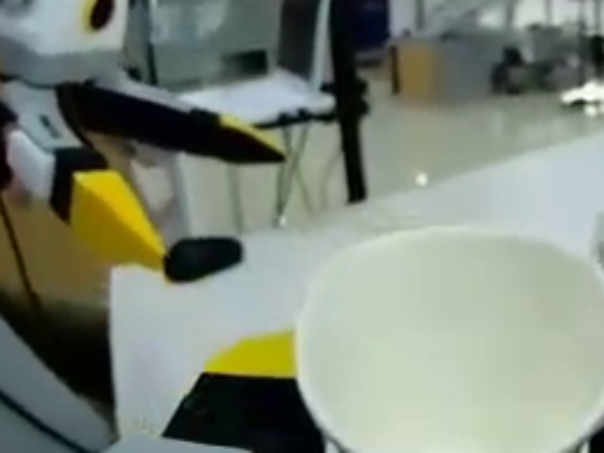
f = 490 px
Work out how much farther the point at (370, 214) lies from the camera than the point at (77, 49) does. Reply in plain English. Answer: By about 1.4 feet.
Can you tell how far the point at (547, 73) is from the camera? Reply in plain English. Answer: Estimated at 16.7 feet.
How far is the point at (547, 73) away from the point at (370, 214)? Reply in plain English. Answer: My estimate is 18.1 feet.
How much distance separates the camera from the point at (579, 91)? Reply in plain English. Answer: Roughly 15.1 feet from the viewpoint.
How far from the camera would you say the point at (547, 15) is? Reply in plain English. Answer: It's 16.3 feet away.
